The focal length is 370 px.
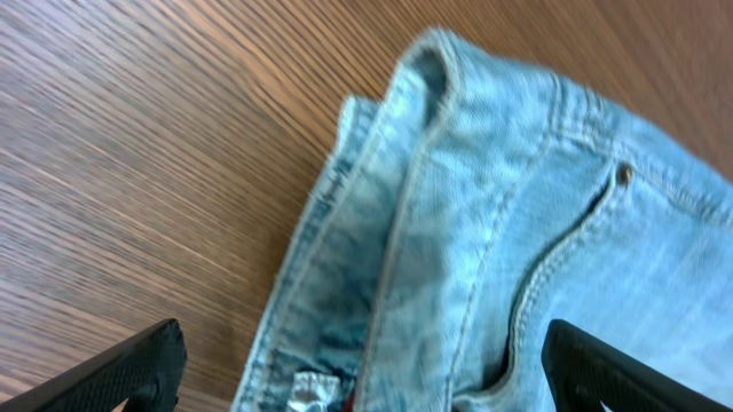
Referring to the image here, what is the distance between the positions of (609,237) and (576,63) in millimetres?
98

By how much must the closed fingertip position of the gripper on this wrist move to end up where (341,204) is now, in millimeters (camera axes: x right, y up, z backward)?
(-9, 35, -52)

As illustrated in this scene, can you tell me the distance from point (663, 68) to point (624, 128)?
47 millimetres

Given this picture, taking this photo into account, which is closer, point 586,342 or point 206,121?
point 586,342

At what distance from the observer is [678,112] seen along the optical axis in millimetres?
214

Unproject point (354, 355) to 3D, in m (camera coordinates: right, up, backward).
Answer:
(-0.006, -0.064, -0.160)

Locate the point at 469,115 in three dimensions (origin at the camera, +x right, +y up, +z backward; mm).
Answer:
(41, 37, -151)

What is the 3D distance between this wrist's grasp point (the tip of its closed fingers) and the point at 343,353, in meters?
0.070

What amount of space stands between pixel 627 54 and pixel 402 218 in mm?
152

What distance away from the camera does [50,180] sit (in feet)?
0.375

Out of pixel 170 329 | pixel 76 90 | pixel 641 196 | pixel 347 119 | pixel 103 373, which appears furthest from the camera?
pixel 641 196

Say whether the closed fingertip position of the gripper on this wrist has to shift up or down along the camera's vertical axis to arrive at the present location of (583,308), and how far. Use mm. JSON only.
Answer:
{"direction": "down", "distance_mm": 25}

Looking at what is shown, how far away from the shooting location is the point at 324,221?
0.147m

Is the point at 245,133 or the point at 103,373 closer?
the point at 103,373

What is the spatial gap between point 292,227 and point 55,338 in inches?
3.40

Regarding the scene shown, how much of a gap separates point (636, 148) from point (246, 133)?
0.655 feet

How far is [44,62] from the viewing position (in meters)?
0.108

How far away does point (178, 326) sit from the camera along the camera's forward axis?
0.094m

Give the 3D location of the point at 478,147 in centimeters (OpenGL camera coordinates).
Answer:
(4.7, 2.5, -15.8)

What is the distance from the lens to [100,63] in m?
0.113

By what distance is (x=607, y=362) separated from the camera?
0.232 ft

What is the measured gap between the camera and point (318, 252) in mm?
148

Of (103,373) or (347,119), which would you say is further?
(347,119)

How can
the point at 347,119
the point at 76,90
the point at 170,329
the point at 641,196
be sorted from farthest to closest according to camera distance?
the point at 641,196 > the point at 347,119 > the point at 76,90 > the point at 170,329

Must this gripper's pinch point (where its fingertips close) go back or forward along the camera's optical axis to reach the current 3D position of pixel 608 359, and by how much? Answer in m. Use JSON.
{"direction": "back", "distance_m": 0.024}

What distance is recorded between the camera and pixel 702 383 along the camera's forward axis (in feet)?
0.925

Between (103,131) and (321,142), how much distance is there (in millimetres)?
71
